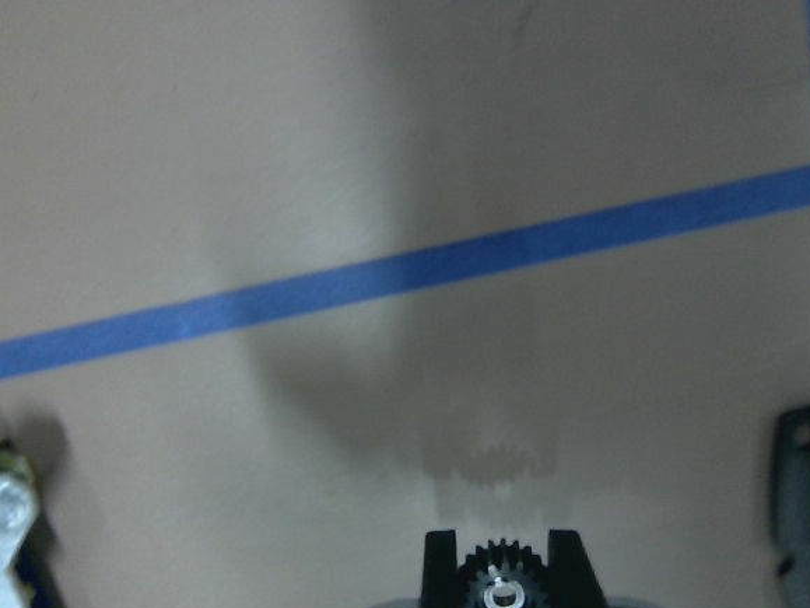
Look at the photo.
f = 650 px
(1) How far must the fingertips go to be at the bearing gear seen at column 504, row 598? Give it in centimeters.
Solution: About 1.0 cm.
